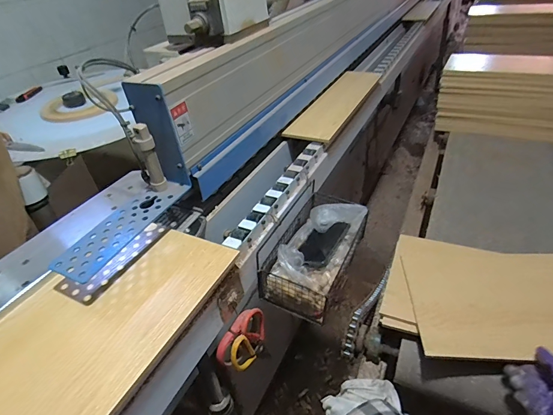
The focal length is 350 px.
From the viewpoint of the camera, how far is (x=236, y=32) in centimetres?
66.2

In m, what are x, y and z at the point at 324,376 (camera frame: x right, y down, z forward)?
(0.180, 0.638, 1.300)

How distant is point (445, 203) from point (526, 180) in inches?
12.24

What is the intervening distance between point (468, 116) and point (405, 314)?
95.5 centimetres

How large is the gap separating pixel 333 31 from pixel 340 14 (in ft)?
0.213

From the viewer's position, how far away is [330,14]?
1222 millimetres

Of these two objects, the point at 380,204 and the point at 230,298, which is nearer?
the point at 230,298

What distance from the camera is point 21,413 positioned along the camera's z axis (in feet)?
1.220

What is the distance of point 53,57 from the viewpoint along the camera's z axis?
6.432 ft

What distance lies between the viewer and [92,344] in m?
0.433

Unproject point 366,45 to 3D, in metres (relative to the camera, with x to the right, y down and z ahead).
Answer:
(0.335, -0.606, 1.288)

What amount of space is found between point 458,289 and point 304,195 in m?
0.354

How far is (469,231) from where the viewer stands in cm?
87.9

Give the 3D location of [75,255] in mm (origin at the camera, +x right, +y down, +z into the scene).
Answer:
(-286, 69, 491)

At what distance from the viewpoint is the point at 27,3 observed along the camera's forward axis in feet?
6.048

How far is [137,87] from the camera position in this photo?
51.2 cm

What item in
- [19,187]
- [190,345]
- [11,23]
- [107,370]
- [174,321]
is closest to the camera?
[107,370]

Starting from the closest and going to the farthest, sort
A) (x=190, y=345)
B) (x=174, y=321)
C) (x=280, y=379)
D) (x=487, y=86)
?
(x=174, y=321) → (x=190, y=345) → (x=487, y=86) → (x=280, y=379)

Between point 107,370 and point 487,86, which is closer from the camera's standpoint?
point 107,370

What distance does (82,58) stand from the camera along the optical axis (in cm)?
209.0

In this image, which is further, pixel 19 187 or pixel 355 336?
pixel 19 187

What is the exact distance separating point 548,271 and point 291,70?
73.0 centimetres

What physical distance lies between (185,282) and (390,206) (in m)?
1.855
